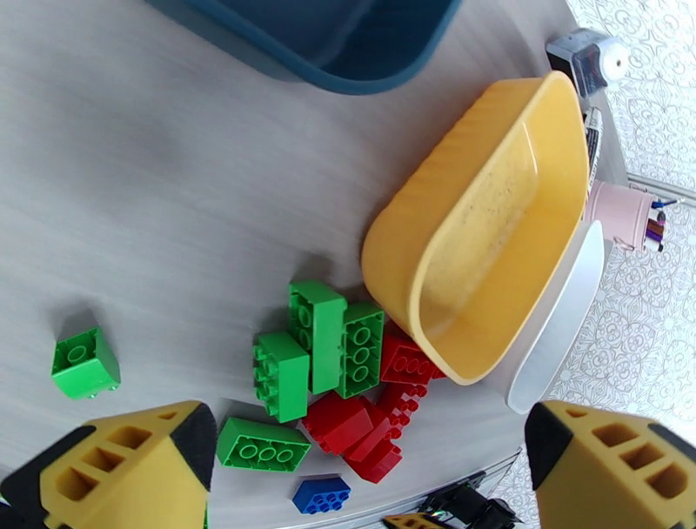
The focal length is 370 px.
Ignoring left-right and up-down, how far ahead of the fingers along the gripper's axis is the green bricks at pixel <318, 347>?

10.0 cm

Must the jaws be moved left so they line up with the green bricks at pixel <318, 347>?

Yes

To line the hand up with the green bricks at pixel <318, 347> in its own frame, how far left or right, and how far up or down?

Left 2.5 cm, down 5.6 cm

